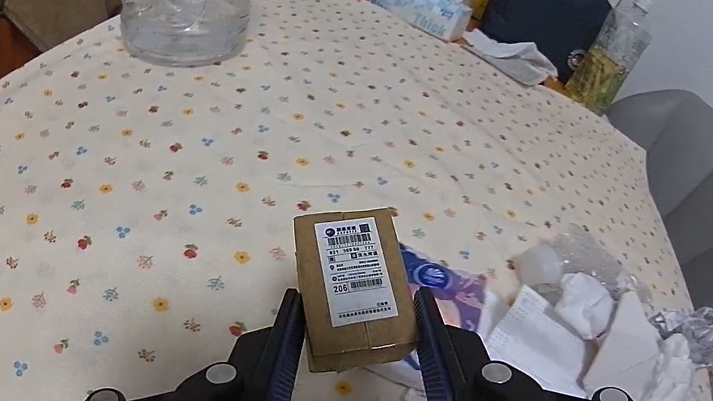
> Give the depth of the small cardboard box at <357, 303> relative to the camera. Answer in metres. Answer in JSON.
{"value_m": 0.112}
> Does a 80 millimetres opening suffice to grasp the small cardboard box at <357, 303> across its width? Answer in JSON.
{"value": true}
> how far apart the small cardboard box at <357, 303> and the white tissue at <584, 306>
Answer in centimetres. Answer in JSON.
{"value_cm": 15.1}
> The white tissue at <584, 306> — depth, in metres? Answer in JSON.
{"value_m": 0.189}
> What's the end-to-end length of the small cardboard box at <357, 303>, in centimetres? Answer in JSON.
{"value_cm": 4.8}
